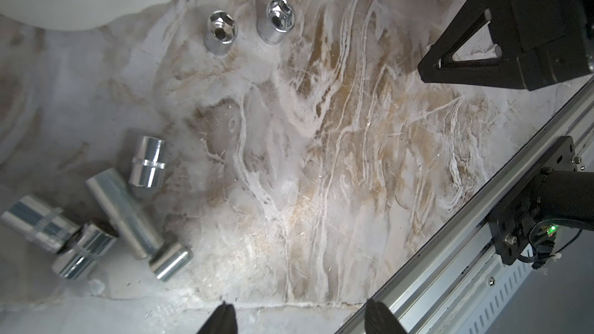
Q: In this wrist-cam shot, is the chrome socket at pixel (277, 18) on the left or the right side of the fingers?
A: Left.
Q: Find how much the chrome socket at pixel (277, 18) is above or below the end effector axis, per the wrist camera. Use cm.
A: Up by 9.3 cm.
Q: fingertips to the chrome socket at pixel (277, 18), forward component along the gripper's pointing direction only? Use cm.
A: 12.5 cm.
